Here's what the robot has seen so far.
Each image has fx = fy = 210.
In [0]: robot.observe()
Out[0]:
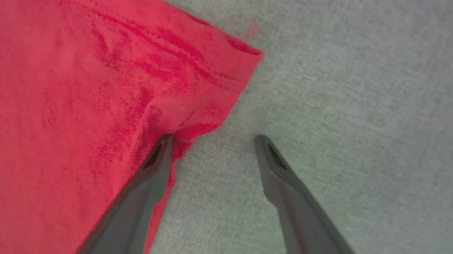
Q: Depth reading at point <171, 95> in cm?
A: 9.4 centimetres
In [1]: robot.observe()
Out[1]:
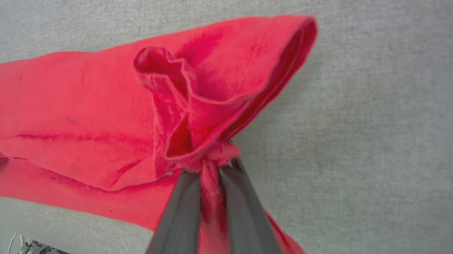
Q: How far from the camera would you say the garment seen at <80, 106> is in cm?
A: 14.8 centimetres
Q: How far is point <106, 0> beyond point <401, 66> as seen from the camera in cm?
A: 5.2 centimetres
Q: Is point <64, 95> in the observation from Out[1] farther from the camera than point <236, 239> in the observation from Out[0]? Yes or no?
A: yes
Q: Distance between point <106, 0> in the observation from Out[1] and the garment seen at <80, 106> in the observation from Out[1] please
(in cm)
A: 9.8 centimetres
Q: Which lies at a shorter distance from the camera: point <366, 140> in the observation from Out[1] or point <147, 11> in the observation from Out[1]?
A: point <366, 140> in the observation from Out[1]
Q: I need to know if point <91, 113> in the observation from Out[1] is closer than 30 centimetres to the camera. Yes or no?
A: yes
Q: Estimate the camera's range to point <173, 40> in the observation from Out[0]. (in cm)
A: 8.9 centimetres
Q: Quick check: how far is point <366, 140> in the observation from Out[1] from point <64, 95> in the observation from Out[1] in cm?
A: 21.3 centimetres
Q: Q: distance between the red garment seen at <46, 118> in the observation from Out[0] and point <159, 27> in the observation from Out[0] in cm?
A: 7.4 centimetres
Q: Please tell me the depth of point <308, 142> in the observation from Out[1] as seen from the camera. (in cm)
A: 12.9 centimetres
